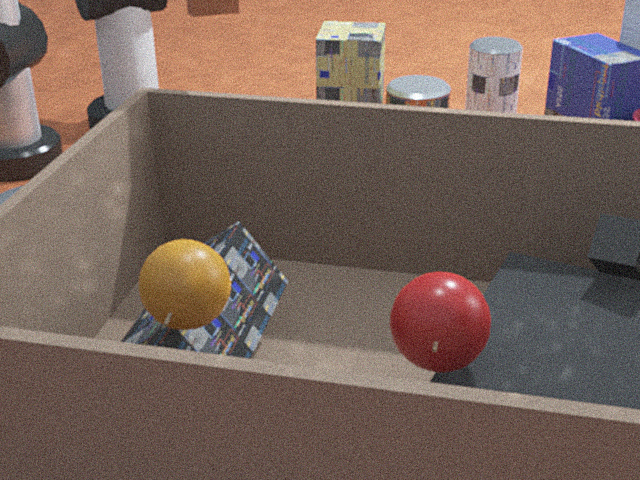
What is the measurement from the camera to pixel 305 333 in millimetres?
782

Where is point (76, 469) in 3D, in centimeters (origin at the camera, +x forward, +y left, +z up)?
(52.8, 14.3, -13.5)

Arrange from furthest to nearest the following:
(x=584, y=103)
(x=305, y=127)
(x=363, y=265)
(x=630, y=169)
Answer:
1. (x=584, y=103)
2. (x=363, y=265)
3. (x=305, y=127)
4. (x=630, y=169)

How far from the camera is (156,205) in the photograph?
887 millimetres

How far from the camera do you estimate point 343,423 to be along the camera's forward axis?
1.526ft

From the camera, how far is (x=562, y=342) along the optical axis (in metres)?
0.66

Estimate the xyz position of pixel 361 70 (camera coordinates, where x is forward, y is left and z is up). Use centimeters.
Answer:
(96.1, -4.4, 18.1)

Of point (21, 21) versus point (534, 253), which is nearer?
point (534, 253)

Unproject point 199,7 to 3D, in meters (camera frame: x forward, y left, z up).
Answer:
(0.819, 0.110, 0.212)

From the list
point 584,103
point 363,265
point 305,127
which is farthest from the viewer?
point 584,103

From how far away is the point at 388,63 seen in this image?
1.45m

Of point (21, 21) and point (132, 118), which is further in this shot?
point (21, 21)

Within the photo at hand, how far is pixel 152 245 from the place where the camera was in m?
0.89

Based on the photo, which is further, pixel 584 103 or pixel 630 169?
pixel 584 103

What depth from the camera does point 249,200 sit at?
0.87m

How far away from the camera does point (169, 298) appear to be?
58.6 cm

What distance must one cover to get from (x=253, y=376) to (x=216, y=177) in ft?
1.40

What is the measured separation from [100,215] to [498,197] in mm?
352

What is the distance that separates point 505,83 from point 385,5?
710mm

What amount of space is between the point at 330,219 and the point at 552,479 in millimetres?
444

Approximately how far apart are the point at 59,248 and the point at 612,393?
0.42m

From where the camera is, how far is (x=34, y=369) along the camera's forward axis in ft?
1.63

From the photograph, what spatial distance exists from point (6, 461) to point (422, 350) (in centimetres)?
27.0
